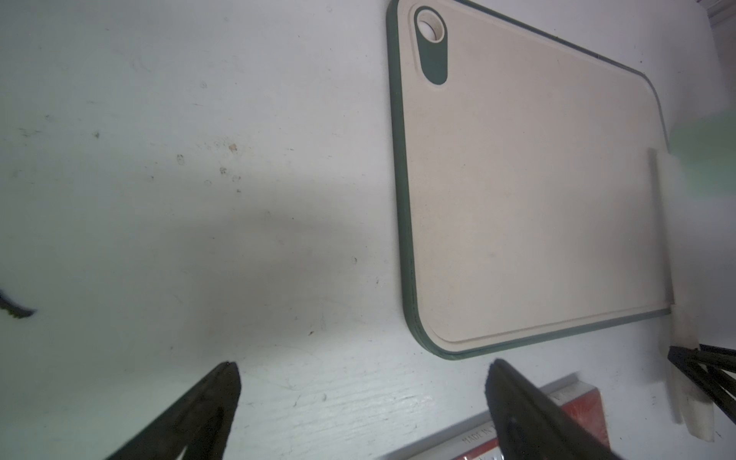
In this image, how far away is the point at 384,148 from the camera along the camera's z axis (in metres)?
0.186

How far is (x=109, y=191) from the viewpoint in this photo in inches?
5.03

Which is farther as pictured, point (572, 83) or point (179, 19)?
point (572, 83)

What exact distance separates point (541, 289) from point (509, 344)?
0.056 metres

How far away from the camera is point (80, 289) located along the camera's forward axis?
0.119 meters

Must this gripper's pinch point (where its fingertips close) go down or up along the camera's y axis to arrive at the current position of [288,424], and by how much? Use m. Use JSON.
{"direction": "down", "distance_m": 0.052}

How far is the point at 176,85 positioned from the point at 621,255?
0.409m

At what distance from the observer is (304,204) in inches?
6.32

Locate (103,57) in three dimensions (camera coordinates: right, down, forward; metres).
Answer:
(-0.137, -0.083, 0.134)

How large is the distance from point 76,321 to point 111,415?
0.043 m

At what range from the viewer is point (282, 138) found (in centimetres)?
16.1

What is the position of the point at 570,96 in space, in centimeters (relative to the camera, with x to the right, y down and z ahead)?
(22.1, -13.1, 27.6)

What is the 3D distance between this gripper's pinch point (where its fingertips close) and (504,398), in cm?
4.7

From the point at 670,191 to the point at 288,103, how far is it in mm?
466

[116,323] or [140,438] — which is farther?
[116,323]

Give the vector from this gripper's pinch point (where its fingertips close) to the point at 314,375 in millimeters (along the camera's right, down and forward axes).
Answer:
(-30, 31, 55)

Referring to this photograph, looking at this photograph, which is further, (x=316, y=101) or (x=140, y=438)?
(x=316, y=101)

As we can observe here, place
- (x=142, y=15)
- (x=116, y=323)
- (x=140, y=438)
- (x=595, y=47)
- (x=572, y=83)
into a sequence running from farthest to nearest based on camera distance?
(x=595, y=47)
(x=572, y=83)
(x=142, y=15)
(x=116, y=323)
(x=140, y=438)

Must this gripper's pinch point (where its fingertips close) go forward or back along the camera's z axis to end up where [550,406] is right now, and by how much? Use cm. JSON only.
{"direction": "back", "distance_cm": 2.4}

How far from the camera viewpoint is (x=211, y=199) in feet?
0.469

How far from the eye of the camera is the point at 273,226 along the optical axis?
6.01 inches

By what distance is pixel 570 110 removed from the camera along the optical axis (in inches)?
10.70

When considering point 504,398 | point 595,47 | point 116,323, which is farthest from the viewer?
point 595,47

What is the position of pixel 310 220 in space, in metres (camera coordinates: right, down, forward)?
(-0.034, -0.003, 0.161)

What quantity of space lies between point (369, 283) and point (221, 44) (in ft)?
0.545

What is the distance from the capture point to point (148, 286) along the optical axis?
0.421 ft

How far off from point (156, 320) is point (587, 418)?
31.1 centimetres
